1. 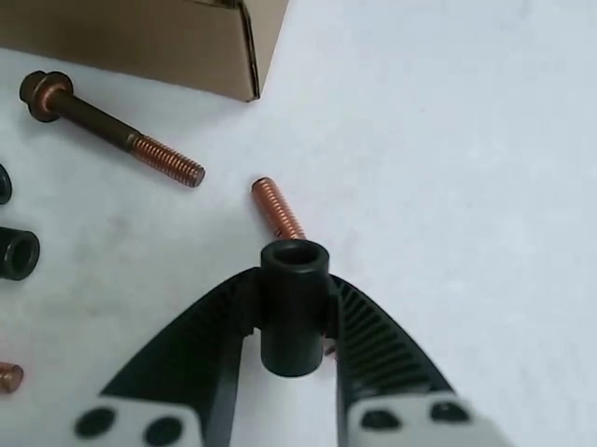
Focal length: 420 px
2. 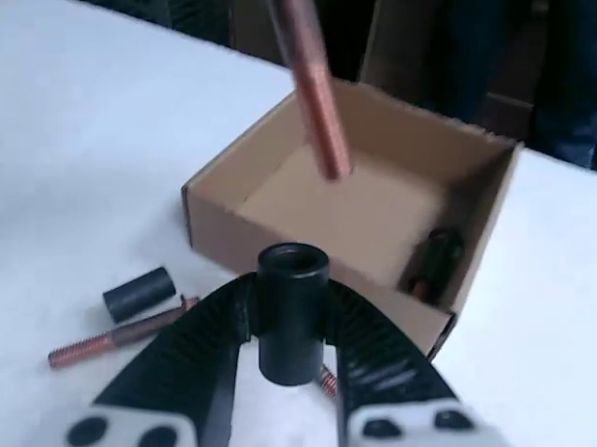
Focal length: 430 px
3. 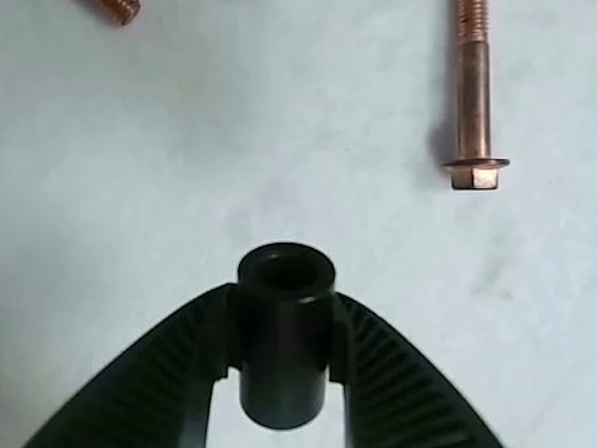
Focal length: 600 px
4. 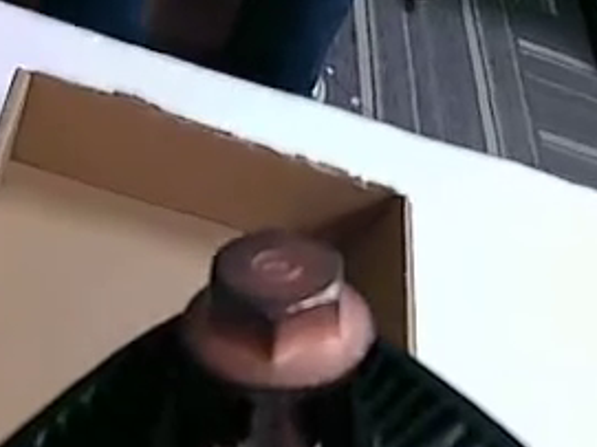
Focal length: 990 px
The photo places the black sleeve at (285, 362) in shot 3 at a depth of 125 mm.
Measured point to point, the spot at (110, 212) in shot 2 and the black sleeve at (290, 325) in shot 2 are 218 mm apart.
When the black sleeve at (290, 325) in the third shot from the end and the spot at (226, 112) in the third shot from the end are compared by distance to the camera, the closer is the black sleeve at (290, 325) in the third shot from the end.
